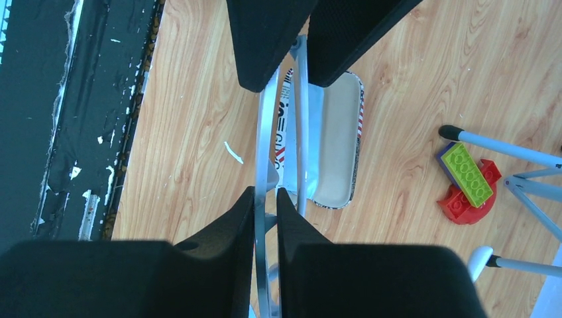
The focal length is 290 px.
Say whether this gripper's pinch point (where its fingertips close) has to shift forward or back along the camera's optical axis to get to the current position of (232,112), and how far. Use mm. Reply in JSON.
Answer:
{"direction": "forward", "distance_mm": 183}

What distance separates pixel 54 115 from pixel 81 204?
9.8cm

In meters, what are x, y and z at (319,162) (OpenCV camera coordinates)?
(0.050, 0.006, 0.351)

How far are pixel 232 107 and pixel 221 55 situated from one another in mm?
59

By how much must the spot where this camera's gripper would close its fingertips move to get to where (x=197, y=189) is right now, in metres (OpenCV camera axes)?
(-0.090, 0.018, 0.189)

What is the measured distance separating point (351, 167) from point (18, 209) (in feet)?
1.181

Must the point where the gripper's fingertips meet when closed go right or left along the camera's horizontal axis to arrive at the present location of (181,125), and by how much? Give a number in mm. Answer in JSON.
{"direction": "left", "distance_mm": 104}

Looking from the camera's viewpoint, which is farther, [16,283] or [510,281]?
[510,281]

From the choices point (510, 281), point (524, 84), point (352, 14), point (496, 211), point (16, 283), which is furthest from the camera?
point (510, 281)

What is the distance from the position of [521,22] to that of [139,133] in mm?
531

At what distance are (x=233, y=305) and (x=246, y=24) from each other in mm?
75

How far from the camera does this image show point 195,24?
0.307 meters

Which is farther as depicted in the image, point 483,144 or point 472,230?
point 472,230

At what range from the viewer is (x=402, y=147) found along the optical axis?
1.288 feet

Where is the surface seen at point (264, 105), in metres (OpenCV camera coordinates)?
(-0.005, -0.018, 0.100)

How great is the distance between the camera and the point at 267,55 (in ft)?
0.265

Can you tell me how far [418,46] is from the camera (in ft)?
1.219

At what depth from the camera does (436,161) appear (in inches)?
16.12

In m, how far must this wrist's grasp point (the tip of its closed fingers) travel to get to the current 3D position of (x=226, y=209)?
0.215

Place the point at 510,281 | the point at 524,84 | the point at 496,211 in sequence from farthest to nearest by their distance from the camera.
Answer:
the point at 510,281
the point at 496,211
the point at 524,84

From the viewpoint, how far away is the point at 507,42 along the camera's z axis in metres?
0.401

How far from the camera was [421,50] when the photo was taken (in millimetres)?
373

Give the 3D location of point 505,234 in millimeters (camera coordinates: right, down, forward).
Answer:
(376, 128, 466)

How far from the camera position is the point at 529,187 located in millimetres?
389

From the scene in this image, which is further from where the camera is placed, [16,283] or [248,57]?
[248,57]

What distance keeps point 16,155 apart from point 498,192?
63.7 cm

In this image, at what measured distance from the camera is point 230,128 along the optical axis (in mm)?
335
